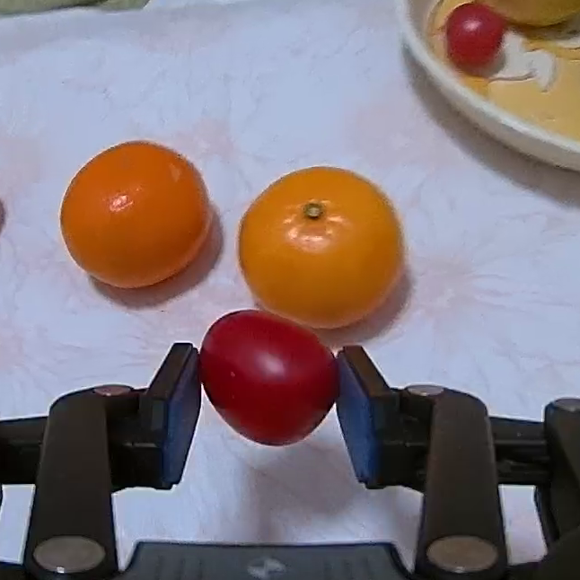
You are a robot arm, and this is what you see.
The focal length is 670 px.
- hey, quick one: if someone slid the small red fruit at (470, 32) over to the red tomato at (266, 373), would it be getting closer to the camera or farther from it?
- Closer.
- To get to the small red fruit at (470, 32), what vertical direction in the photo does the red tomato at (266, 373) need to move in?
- Up.
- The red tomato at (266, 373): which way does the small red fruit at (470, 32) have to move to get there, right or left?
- Left.
